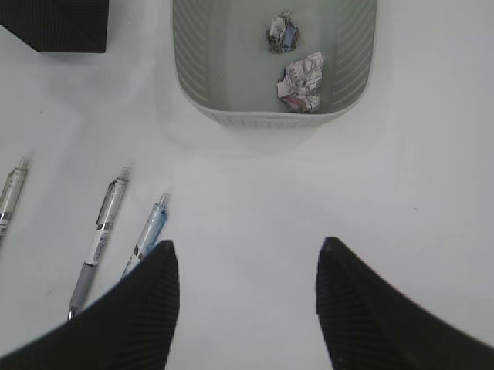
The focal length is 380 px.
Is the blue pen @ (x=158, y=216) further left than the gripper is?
yes
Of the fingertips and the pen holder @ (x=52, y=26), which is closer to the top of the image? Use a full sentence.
The pen holder @ (x=52, y=26) is closer to the top edge than the fingertips.
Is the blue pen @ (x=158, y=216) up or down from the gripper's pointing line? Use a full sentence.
For pointing at the blue pen @ (x=158, y=216), the required vertical shift in the gripper frame is down.
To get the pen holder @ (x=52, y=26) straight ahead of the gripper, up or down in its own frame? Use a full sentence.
In the end effector's frame, the vertical direction toward the pen holder @ (x=52, y=26) is up.
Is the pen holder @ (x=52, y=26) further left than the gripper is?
yes
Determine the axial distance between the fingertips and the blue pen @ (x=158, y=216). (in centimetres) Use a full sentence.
The remaining forward travel before the fingers are even with the blue pen @ (x=158, y=216) is 21.2 centimetres.
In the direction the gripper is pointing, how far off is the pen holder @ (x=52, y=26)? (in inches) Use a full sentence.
In the pointing direction, the distance still to close between the jaws and the pen holder @ (x=52, y=26) is 10.4 inches.
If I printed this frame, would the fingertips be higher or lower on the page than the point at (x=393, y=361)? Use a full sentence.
The fingertips are higher in the frame.
